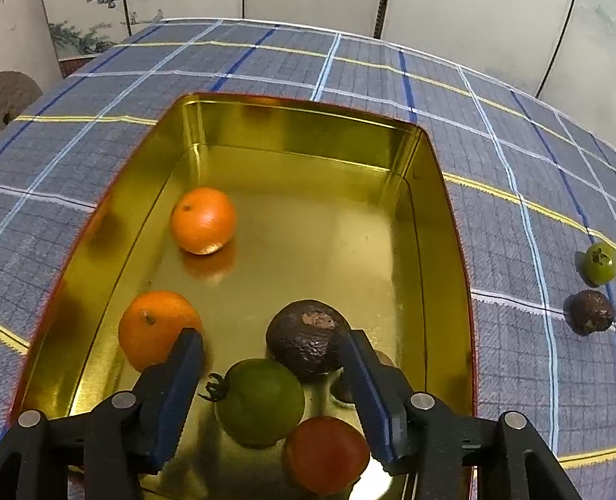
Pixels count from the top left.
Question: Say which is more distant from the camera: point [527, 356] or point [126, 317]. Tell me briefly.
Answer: Probably point [527, 356].

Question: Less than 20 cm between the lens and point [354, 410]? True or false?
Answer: true

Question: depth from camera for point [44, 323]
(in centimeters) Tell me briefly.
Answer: It's about 10.0 cm away.

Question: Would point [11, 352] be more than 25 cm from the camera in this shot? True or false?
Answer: false

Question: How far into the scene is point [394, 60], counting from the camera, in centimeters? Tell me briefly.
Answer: I'd estimate 42.0 cm.

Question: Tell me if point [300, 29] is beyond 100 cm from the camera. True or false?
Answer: false

